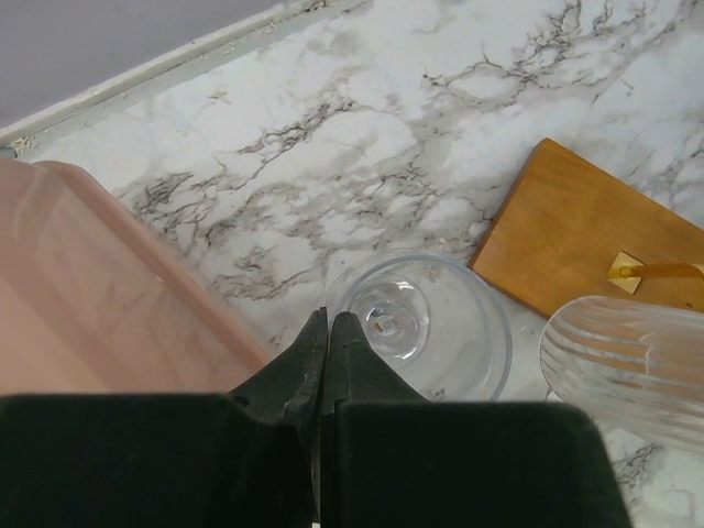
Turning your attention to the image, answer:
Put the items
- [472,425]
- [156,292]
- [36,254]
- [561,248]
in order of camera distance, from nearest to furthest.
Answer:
[472,425]
[36,254]
[156,292]
[561,248]

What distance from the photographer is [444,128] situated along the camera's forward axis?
1.149 ft

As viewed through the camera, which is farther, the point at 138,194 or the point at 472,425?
the point at 138,194

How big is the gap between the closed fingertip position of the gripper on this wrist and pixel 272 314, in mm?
199

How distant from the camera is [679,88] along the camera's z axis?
357 mm

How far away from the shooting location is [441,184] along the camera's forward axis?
34.8cm

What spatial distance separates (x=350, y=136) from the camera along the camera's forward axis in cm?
34.8

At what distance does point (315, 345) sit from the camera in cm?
10.8

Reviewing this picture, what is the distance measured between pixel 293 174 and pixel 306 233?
49mm

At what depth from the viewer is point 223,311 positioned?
0.228 m

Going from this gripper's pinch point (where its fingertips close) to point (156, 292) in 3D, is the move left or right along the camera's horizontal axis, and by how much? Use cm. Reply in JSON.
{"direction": "left", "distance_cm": 9.0}

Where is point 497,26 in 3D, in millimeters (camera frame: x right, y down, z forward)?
(119, -202, 356)

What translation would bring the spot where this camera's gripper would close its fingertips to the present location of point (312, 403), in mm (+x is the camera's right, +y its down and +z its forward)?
(-1, 5, -72)

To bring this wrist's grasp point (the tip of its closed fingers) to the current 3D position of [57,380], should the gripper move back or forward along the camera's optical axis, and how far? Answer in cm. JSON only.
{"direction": "back", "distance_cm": 2.3}

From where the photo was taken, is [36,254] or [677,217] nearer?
[36,254]

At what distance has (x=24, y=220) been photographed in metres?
0.164

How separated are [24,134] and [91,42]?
0.328 ft

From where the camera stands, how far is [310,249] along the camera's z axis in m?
0.341

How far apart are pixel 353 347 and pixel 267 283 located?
9.56 inches

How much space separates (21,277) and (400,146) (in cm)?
27.6

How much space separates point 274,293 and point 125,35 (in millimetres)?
223

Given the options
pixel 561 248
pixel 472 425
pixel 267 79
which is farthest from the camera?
pixel 267 79

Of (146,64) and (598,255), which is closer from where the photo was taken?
(598,255)

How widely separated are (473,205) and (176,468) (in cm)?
34.2

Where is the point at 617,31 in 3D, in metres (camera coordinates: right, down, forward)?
(0.221, -0.200, 0.359)

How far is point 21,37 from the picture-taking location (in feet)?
0.929

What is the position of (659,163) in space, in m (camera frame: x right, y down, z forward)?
(0.253, -0.088, 0.354)
